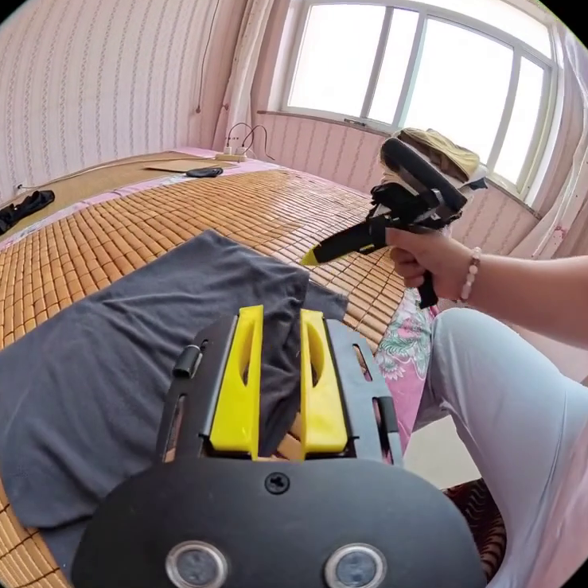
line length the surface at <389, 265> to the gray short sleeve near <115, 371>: 57.0cm
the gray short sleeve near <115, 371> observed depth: 19.5cm
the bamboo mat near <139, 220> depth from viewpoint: 48.7cm
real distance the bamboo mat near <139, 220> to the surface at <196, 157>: 110.3cm
